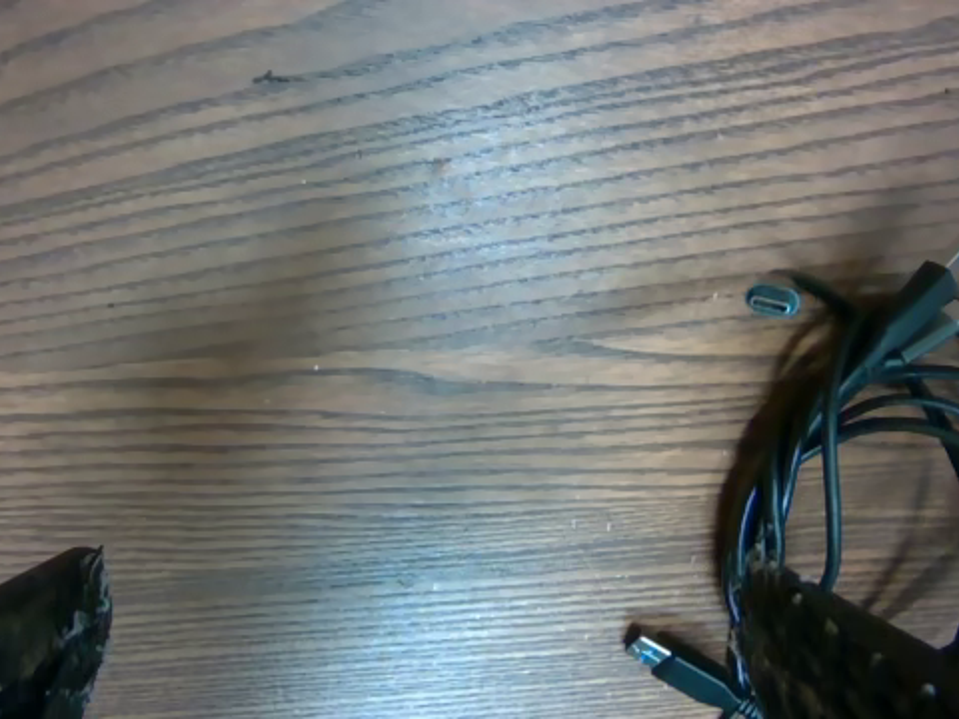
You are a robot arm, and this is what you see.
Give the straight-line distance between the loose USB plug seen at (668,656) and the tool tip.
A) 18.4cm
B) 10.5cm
A

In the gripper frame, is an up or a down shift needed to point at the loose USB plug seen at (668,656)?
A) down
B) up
A

